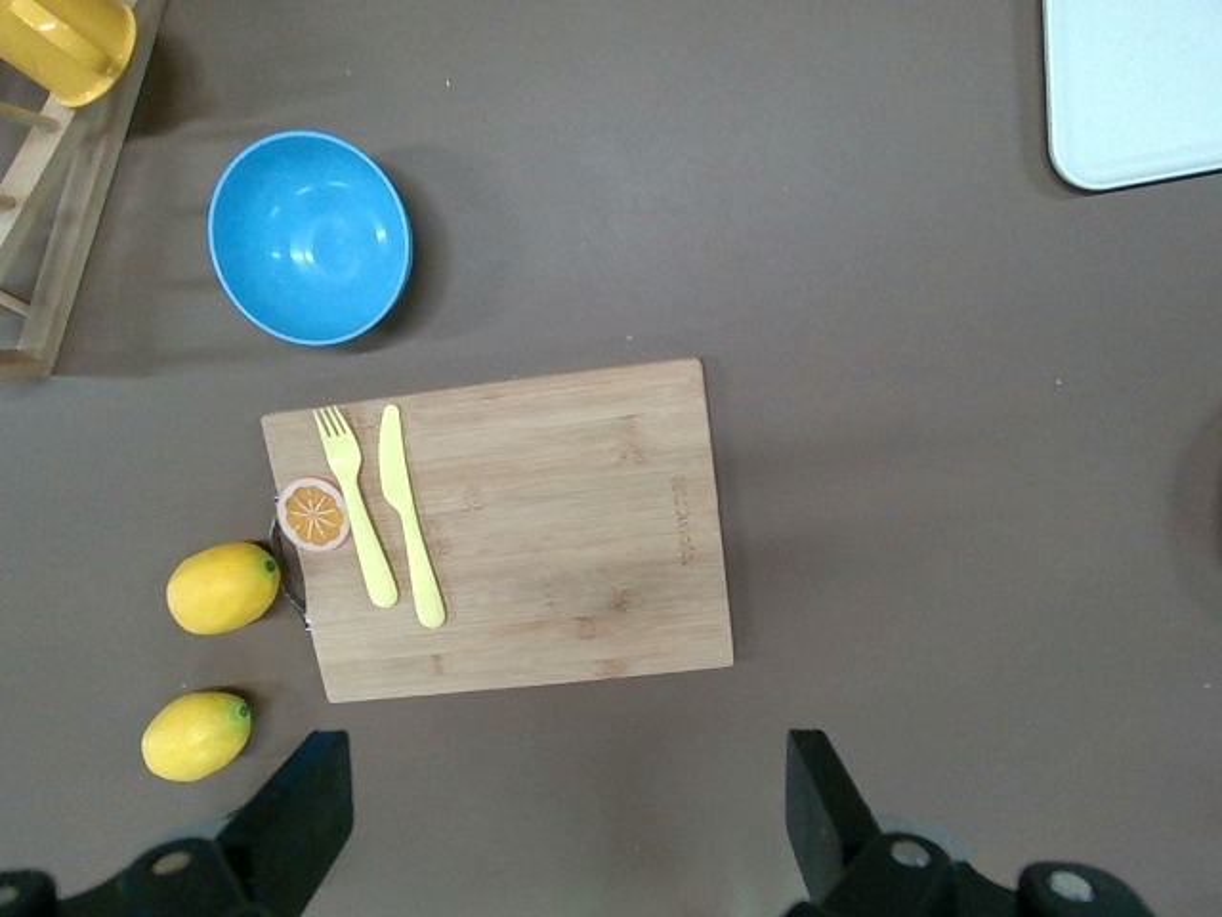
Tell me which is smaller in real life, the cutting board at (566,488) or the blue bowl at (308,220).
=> the blue bowl
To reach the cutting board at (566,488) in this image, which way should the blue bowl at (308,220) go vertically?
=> down
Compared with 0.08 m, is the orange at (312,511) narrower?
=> yes
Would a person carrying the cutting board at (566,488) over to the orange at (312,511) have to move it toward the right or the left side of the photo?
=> left
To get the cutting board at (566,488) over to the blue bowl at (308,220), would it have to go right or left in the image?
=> left
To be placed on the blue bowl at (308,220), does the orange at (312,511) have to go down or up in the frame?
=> up
